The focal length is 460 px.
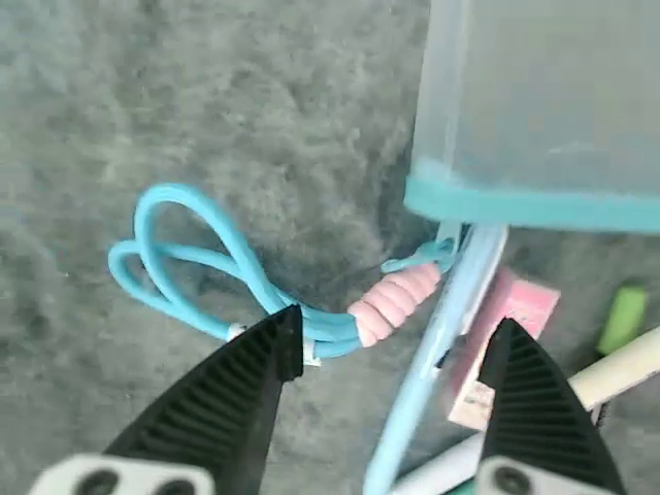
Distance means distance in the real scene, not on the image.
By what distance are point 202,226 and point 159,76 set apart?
0.168 ft

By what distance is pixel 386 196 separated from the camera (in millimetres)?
159

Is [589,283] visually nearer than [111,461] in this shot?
No

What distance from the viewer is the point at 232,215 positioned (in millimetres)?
165

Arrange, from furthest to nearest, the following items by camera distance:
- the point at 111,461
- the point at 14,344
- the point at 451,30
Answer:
the point at 14,344 → the point at 451,30 → the point at 111,461

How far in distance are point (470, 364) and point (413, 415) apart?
3.2 centimetres

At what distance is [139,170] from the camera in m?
0.162

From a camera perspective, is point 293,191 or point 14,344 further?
point 14,344

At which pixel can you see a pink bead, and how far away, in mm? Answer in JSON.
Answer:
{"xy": [390, 304], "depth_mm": 159}

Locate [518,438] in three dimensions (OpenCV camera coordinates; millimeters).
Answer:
(33, 35, 85)

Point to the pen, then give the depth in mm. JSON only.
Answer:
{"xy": [438, 361], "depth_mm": 171}

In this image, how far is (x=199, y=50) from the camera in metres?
0.149

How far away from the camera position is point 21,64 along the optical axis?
154 mm

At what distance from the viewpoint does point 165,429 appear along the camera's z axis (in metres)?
0.085

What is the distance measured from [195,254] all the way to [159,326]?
0.037 m

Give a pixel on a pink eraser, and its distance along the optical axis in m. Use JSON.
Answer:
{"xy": [527, 302], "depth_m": 0.155}

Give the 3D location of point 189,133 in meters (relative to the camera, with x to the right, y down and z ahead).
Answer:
(-0.051, -0.039, 0.157)

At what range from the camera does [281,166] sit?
0.158 metres

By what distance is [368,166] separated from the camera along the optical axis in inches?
6.13

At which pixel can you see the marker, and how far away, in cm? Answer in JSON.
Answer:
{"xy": [619, 374], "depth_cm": 15.8}
